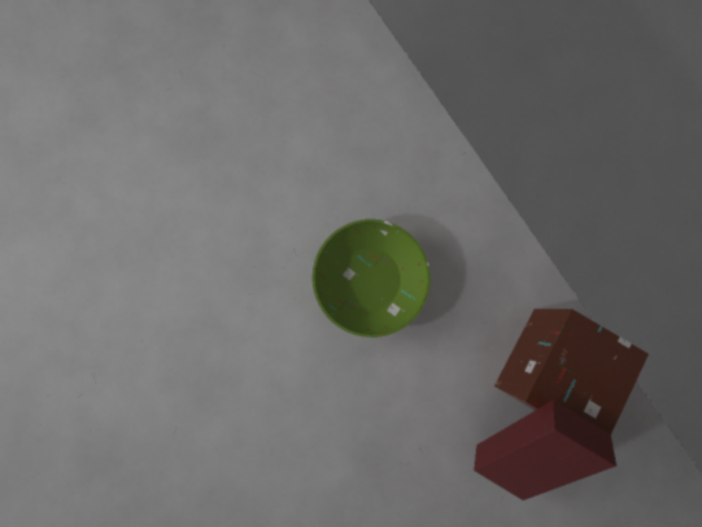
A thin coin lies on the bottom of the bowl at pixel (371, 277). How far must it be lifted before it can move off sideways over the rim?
About 0.8 inches
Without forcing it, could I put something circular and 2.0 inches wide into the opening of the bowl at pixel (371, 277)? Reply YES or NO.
YES
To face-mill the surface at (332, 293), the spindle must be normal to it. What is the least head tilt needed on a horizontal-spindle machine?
About 53 degrees
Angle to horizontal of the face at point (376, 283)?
About 0 degrees
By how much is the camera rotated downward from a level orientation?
About 83 degrees
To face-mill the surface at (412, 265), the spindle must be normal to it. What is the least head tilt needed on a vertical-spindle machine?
About 41 degrees
